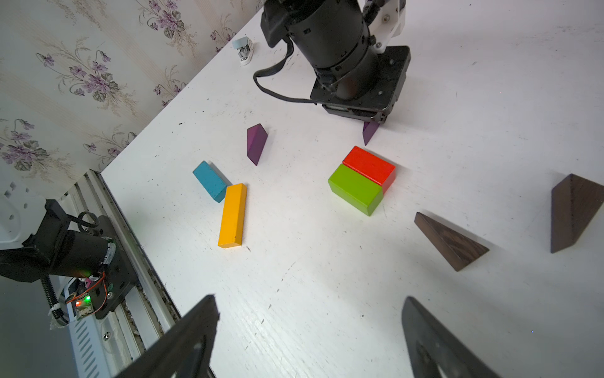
how far is the green block @ 354,188 off the gripper centerline, left or right, in inches? A rough figure will do. Tell me briefly.
2 inches to the right, more or less.
If the gripper were to line up with the loose purple wedge, would it shift left or right? Tell me briefly.
Confirmed: left.
How far forward must the end effector still travel before its fingertips come level with the green block @ 354,188, in inches? A rough figure will do. Tell me briefly.
Close to 7 inches.
Tell me which is closer to the gripper: the red block @ 368,163 or the blue bar. Tell me briefly.
The answer is the red block.
